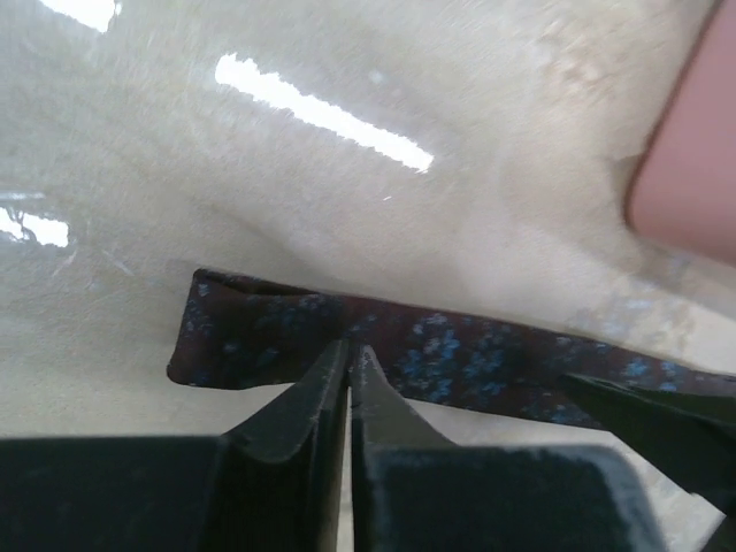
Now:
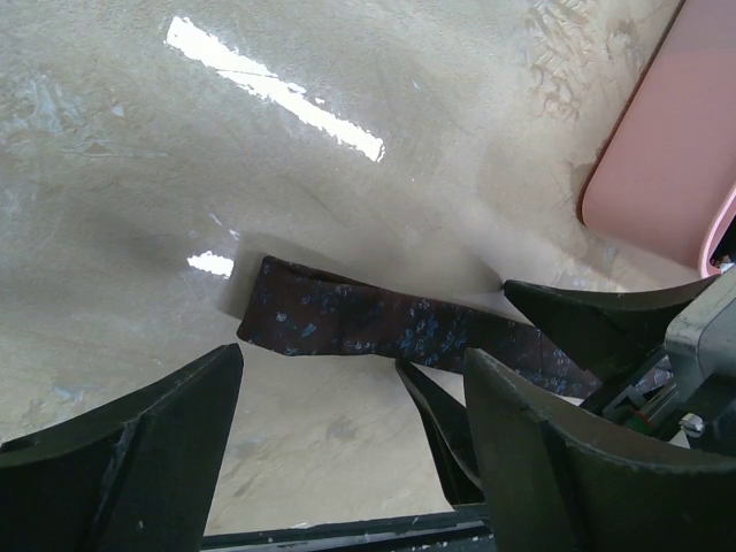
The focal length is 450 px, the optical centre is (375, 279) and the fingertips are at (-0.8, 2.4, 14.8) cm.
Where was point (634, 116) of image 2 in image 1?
[692, 89]
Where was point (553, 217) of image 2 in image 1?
[591, 227]
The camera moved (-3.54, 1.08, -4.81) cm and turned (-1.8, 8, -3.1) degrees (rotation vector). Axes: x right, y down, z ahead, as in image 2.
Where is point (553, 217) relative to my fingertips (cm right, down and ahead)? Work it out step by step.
Match in image 1: (591, 227)
Lens distortion: small
Corrected for the turn = (591, 227) rotated by (1.8, -8, 3.1) degrees = (521, 225)
Parallax in x = 521 - 553 = -32 px
Pixels from centre = 521 - 375 = 146 px
Depth = (focal length * move right - pixels from centre * move ahead) / parallax = (450 * (-3.54) - 146 * (-4.81)) / (-32) = (-1593 - (-702.26)) / (-32) = -890.74 / (-32) = 27.8 cm
Right of the camera = (x - centre x) * depth / focal length = (553 - 375) * 27.8 / 450 = 11.0 cm
Down from the camera = (y - centre y) * depth / focal length = (217 - 279) * 27.8 / 450 = -3.8 cm
Offset = (right, down, depth) - fingertips = (11.0, -3.8, 27.8) - (-0.8, 2.4, 14.8) = (11.8, -6.2, 13.0) cm
Is that point where the fingertips would close? no
